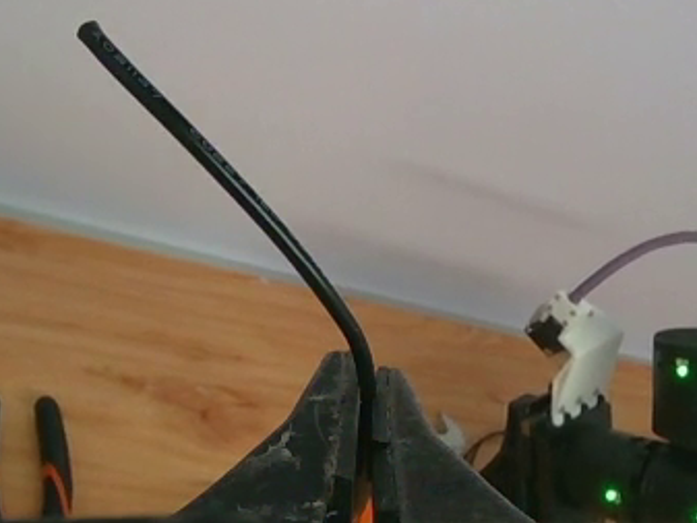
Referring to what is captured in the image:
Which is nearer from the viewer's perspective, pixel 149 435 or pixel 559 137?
pixel 149 435

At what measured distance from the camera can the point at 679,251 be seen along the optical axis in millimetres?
814

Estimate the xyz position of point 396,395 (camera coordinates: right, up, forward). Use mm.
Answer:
(7, -20, 121)

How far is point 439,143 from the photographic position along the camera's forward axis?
67.2 centimetres

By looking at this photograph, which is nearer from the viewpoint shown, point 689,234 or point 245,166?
point 245,166

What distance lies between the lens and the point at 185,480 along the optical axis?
54.5 cm

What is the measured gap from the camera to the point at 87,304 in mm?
610

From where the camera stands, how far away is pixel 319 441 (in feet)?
0.33

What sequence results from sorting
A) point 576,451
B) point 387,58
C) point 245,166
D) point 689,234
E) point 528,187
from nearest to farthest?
point 576,451, point 387,58, point 245,166, point 528,187, point 689,234

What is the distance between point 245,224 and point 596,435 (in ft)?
1.15

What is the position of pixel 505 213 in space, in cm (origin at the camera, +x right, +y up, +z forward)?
(14.4, 4.4, 74.1)

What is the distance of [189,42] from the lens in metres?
0.58

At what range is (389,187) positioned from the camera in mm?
698

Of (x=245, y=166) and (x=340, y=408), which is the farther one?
(x=245, y=166)

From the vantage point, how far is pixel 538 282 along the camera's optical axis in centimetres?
81.5

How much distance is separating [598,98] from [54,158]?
43.7 cm

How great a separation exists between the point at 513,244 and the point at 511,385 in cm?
13.5

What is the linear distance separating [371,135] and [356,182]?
0.05 meters

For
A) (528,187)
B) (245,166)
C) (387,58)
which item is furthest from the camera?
(528,187)

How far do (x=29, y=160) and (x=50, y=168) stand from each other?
0.053 ft

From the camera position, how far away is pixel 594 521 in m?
0.49

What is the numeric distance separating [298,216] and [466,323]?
0.21 metres

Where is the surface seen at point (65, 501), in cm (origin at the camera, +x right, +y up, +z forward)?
(-16.7, -14.2, 47.6)
